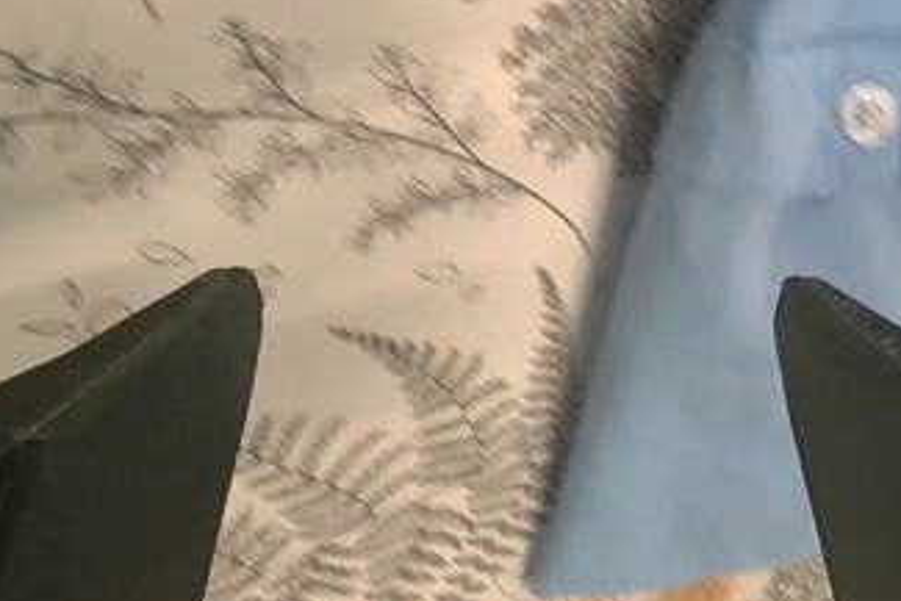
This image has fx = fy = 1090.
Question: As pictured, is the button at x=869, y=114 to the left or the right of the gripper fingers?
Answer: Right.

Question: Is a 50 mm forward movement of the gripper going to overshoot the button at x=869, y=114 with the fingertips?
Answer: No.

